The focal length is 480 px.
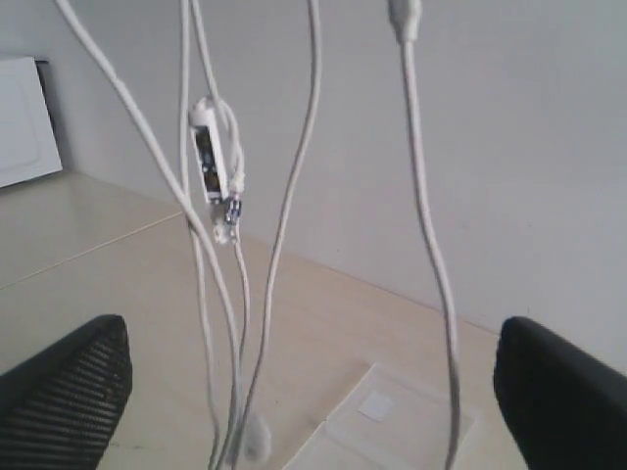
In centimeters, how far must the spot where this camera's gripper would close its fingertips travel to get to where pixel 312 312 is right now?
50.2

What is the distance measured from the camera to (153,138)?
874mm

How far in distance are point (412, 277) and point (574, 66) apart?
0.997ft

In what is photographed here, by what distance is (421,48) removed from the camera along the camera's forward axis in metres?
0.49

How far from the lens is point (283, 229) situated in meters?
0.74

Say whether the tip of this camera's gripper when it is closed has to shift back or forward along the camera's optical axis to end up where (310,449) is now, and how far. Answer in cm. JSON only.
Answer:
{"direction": "forward", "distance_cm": 30.6}

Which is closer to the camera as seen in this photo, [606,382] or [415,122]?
[606,382]

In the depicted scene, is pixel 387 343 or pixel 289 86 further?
pixel 289 86

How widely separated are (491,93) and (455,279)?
0.22 m

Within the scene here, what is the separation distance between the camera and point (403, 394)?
1.581 ft

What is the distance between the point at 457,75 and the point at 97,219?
70.2 centimetres

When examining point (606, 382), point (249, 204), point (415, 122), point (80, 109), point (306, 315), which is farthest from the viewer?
point (80, 109)

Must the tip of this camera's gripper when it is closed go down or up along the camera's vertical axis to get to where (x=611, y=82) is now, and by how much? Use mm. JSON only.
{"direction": "up", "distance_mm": 141}

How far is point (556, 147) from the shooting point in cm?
44.3

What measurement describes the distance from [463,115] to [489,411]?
0.29 m

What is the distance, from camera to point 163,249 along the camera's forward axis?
78.7 centimetres

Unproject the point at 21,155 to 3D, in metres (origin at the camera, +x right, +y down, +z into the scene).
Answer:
(-0.622, -0.132, 1.042)

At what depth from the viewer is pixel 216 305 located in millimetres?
640

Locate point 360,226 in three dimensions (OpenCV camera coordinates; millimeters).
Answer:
(64, 13, 642)

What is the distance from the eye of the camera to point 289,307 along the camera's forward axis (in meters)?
0.62

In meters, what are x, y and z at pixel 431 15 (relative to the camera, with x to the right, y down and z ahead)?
(0.116, -0.197, 0.474)

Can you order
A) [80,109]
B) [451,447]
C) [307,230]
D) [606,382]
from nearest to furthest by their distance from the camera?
[606,382] → [451,447] → [307,230] → [80,109]

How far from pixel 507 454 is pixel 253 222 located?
503 mm

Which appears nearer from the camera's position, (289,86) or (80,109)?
(289,86)

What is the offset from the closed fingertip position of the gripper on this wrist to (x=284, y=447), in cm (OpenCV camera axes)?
(-2.4, 17.4, 31.2)

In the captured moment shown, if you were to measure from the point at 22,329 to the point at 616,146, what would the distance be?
679 millimetres

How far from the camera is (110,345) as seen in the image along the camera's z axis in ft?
0.35
